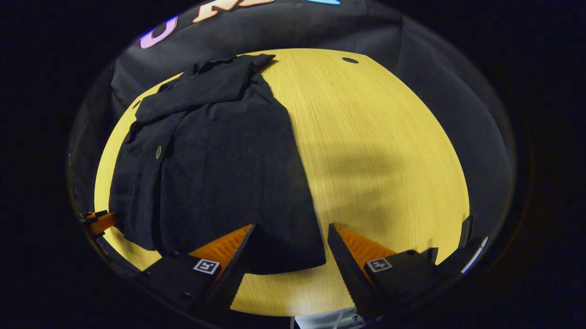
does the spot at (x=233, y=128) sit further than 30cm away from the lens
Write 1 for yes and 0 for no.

0

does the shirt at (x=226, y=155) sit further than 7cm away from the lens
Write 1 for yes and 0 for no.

1

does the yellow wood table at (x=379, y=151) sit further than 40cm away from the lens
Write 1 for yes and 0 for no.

0

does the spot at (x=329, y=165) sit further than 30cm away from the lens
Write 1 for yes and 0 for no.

0

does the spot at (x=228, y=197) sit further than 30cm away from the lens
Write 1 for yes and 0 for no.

0

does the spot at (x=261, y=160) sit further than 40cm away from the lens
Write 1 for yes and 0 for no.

0

